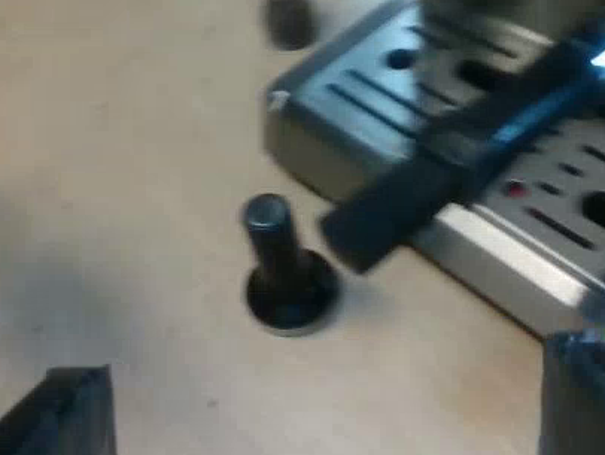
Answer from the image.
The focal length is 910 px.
> Estimate the distance between the camera and the spot at column 91, row 136. [mm] Digits only.
603
> How far does the spot at column 45, row 419 lie from the point of view of this shot (mm)? Digits only.
98
> Is the spot at column 23, row 166 less than 500 mm away from where the picture was taken?
no
> Need to know if the spot at column 66, row 63 is further from the camera than the spot at column 258, row 272.
yes
> Could you estimate how far the spot at column 559, row 196 is from the camera (mm)? Digits only.
420
> How far does the camera sit from the spot at column 477, row 381 (mm)? Digits only.
428
